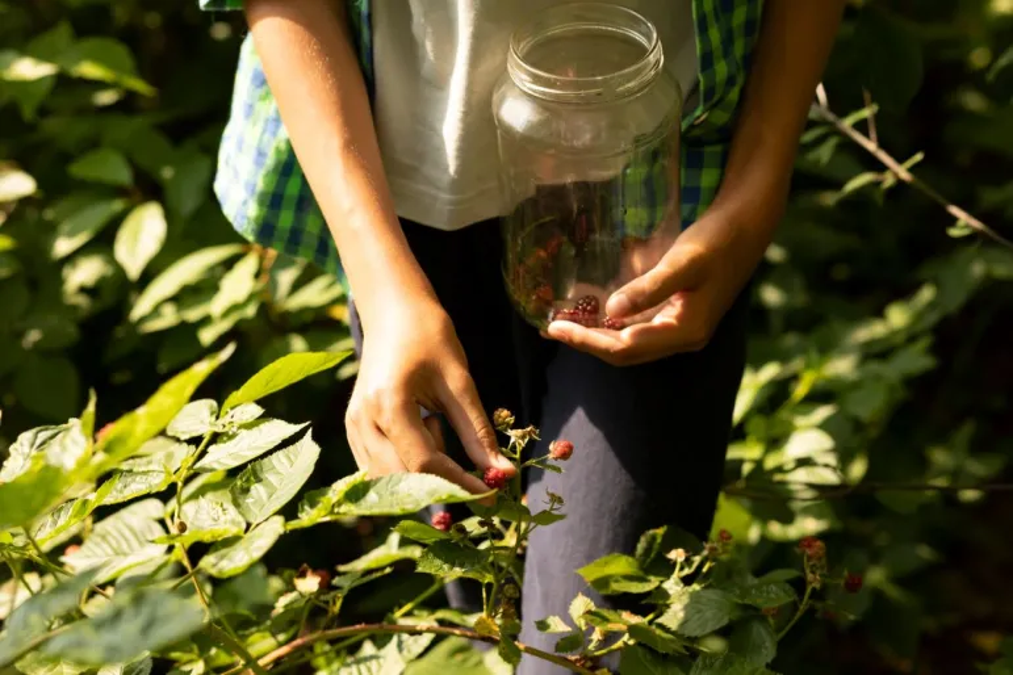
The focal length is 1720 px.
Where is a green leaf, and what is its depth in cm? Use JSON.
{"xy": [128, 628], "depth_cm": 95.2}
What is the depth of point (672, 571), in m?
1.394
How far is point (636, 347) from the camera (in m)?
1.389
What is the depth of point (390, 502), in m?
1.115
